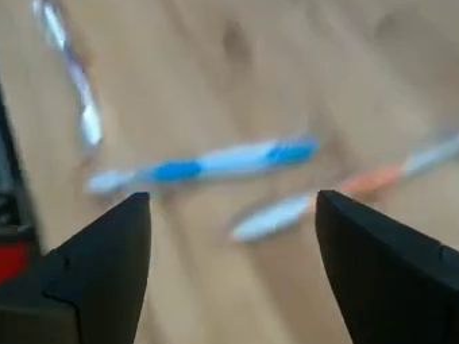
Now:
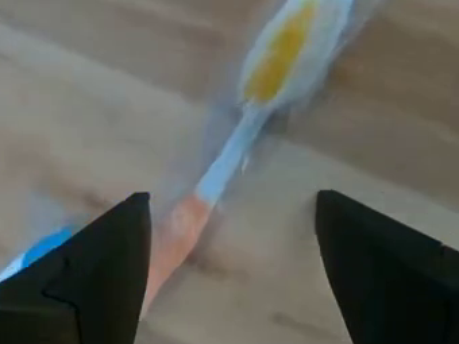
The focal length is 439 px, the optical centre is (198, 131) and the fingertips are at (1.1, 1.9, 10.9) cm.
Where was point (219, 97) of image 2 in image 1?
[443, 125]
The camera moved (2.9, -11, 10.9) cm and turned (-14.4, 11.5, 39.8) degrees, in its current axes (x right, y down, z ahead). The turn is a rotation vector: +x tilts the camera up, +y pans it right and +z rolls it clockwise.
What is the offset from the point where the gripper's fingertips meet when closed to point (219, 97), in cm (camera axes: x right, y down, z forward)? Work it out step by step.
Match in image 1: (443, 125)
Lens distortion: small
Corrected for the turn = (443, 125) rotated by (14.4, -11.5, -39.8) degrees = (262, -104)
Disparity in y = -104 - 97 = -201 px
Pixels from centre = -104 - 131 = -235 px
Depth = (focal length * move down - pixels from centre * move ahead) / disparity = (439 * (-11) - (-235) * 10.9) / (-201) = (-4829 - (-2561.5)) / (-201) = -2267.5 / (-201) = 11.3 cm
Right of the camera = (x - centre x) * depth / focal length = (219 - 198) * 11.3 / 439 = 0.5 cm
Down from the camera = (y - centre y) * depth / focal length = (97 - 131) * 11.3 / 439 = -0.9 cm
Offset = (right, down, depth) - fingertips = (0.5, -0.9, 11.3) - (1.1, 1.9, 10.9) = (-0.6, -2.8, 0.4) cm
Between the fingers? no
